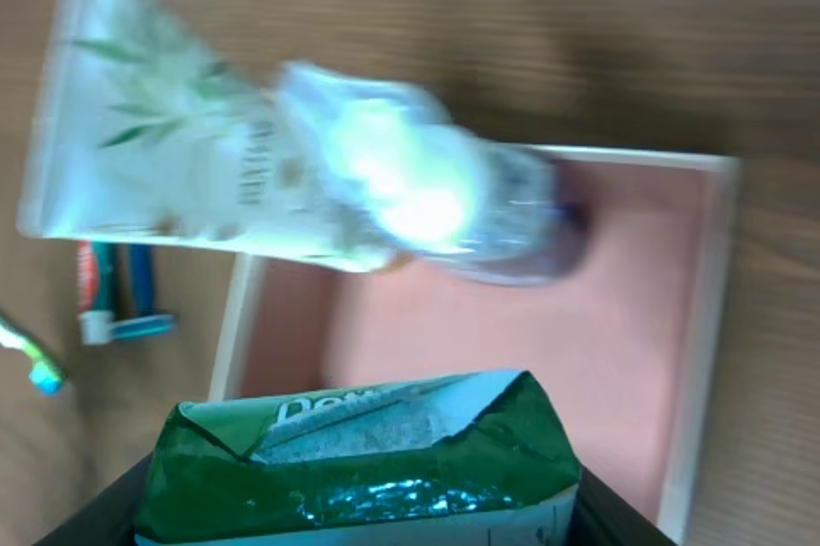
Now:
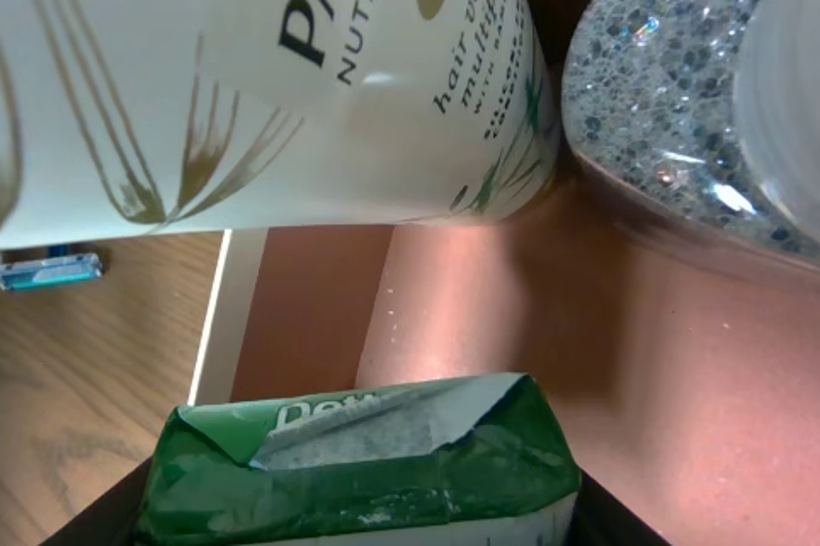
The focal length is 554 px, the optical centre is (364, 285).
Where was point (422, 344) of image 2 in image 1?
[359, 346]
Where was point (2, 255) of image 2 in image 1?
[111, 317]
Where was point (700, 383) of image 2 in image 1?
[500, 349]
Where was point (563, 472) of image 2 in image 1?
on the gripper
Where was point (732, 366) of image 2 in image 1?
[514, 338]
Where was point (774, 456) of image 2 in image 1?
hidden
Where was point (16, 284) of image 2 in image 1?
[119, 336]
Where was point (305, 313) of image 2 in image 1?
[285, 319]
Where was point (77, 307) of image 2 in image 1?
[157, 349]
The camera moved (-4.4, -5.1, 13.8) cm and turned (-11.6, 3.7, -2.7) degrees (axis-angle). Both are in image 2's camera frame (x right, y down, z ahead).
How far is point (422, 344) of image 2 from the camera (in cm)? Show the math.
Match in image 1: (359, 346)
Lens distortion: small
With the camera's turn undone = (359, 346) rotated by (11.6, -3.7, 2.7) degrees = (323, 232)
Shift in y = 232 - 344 = -112 px
Pixels from centre = 232 - 285 = -53 px
Depth = (focal length × move down - pixels from centre × move ahead) / shift = (554 × (-5.1) - (-53) × 13.8) / (-112) = (-2825.4 - (-731.4)) / (-112) = -2094 / (-112) = 18.7 cm
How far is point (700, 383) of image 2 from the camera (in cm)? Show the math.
Match in image 1: (500, 349)
Lens distortion: small
With the camera's turn undone = (500, 349) rotated by (11.6, -3.7, 2.7) degrees = (462, 242)
Shift in x = 462 - 700 = -238 px
Pixels from centre = 462 - 364 = 98 px
Depth = (focal length × move right - pixels from centre × move ahead) / shift = (554 × (-4.4) - 98 × 13.8) / (-238) = (-2437.6 - 1352.4) / (-238) = -3790 / (-238) = 15.9 cm
